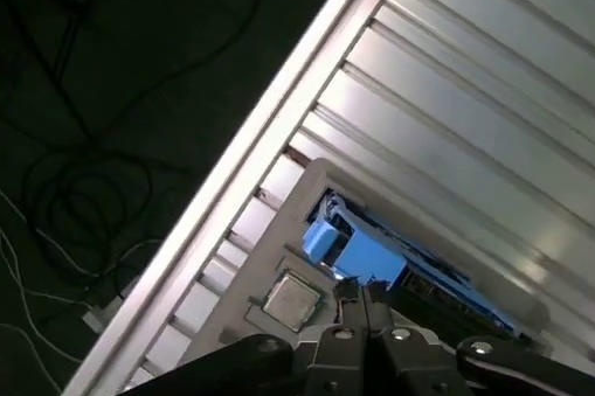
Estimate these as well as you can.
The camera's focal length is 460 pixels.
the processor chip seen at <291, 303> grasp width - 0.03 metres.
